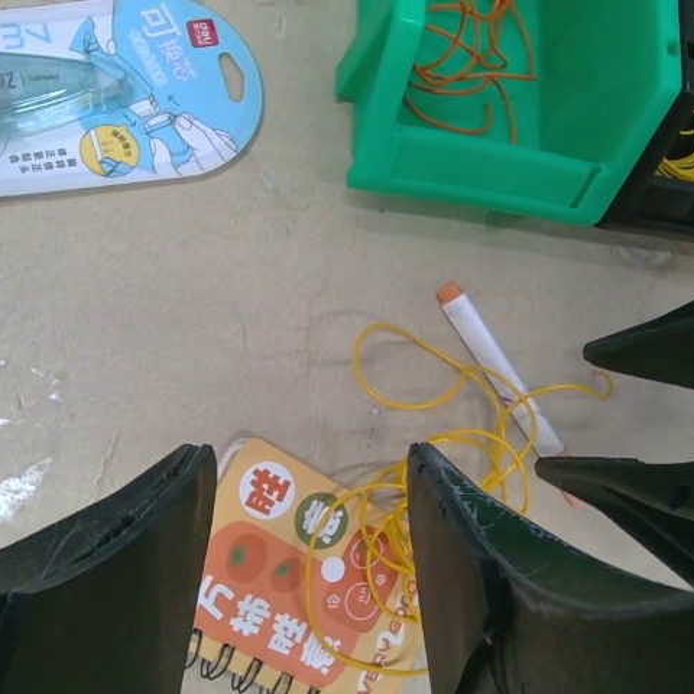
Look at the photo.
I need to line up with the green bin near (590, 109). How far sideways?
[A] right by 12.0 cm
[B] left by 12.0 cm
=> A
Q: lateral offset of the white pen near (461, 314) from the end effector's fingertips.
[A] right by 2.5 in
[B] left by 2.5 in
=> A
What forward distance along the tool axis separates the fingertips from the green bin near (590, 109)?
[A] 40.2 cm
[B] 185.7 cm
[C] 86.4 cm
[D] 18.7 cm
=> D
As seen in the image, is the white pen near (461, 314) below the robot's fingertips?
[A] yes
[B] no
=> B
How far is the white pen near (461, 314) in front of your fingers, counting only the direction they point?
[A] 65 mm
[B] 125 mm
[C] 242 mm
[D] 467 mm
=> B
